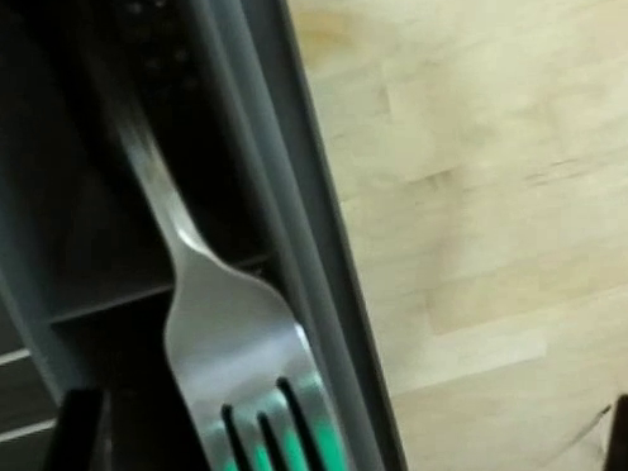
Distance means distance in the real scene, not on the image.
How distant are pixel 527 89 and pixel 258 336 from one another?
7.58 inches

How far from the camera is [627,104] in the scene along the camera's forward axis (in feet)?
1.139

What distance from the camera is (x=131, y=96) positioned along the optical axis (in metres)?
0.184

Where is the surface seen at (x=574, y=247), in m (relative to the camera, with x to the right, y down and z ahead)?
(0.097, 0.006, 0.372)

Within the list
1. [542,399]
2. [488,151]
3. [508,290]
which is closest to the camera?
[488,151]

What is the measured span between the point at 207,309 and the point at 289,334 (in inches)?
0.66

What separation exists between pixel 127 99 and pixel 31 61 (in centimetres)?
3.6

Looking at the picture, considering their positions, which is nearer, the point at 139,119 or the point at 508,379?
the point at 139,119

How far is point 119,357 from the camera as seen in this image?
0.201 metres

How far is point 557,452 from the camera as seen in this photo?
42.3 cm

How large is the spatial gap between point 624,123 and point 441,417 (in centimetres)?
13.9

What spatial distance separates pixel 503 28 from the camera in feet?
1.073

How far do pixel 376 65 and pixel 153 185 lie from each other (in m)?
0.161

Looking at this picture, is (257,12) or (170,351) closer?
(170,351)

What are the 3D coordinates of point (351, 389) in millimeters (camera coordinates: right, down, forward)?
(8, 32, 196)

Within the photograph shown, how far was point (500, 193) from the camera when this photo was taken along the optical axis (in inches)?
14.00

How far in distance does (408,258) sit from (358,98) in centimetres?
6.8

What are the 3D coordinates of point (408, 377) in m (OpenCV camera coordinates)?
(0.038, 0.059, 0.391)

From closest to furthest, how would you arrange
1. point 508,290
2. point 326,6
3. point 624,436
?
point 624,436
point 326,6
point 508,290

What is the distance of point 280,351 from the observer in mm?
178

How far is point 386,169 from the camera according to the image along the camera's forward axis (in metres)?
0.344

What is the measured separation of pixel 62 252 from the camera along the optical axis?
197 millimetres

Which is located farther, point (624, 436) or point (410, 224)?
point (410, 224)
